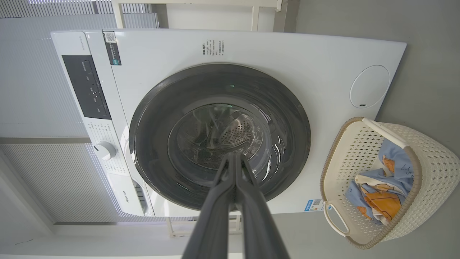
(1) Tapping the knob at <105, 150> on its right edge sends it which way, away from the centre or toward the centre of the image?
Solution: away from the centre
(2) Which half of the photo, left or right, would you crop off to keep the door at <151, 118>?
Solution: right
